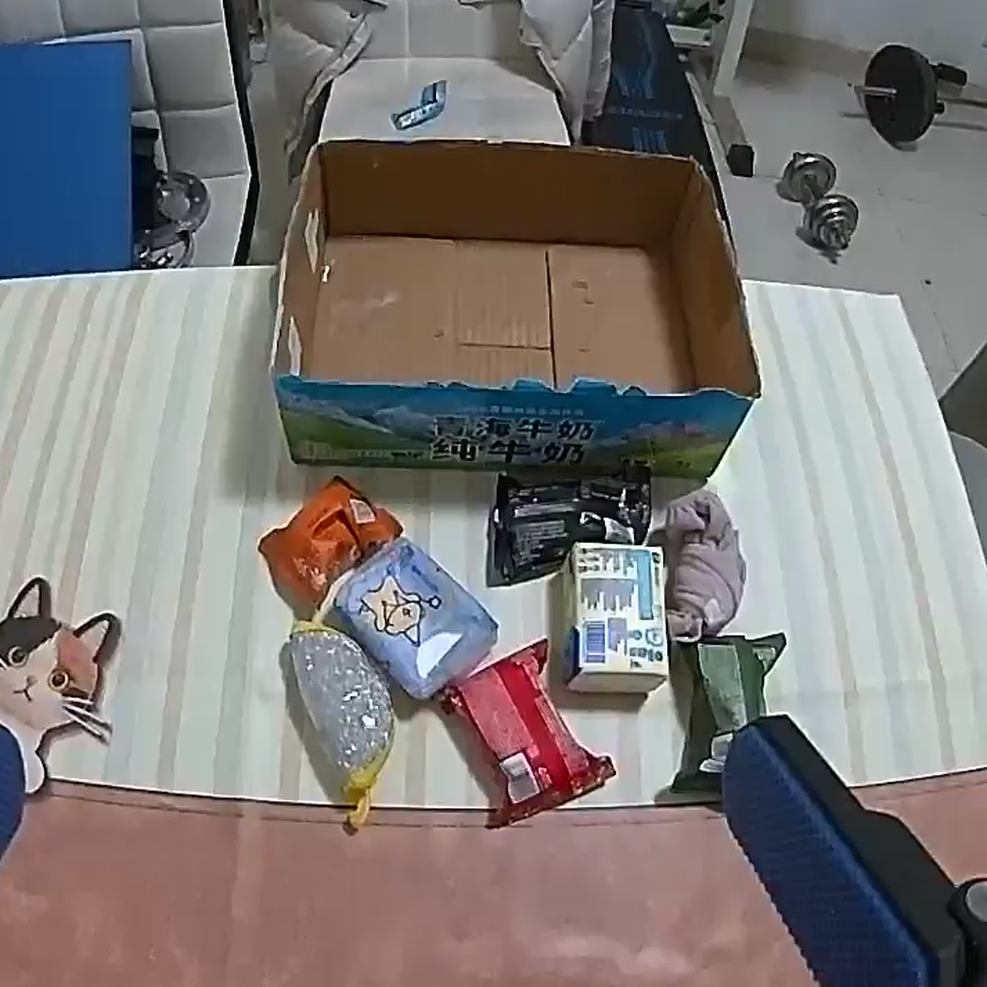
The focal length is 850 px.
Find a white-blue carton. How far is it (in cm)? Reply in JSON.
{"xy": [618, 631], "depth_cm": 50.8}
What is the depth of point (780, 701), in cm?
51.8
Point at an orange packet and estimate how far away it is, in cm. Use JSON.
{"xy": [327, 533], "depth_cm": 55.7}
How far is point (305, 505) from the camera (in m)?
0.565
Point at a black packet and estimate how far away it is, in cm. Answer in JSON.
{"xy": [559, 517], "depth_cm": 57.6}
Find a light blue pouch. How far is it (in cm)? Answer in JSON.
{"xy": [414, 615], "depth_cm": 53.4}
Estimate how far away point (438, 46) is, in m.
1.354
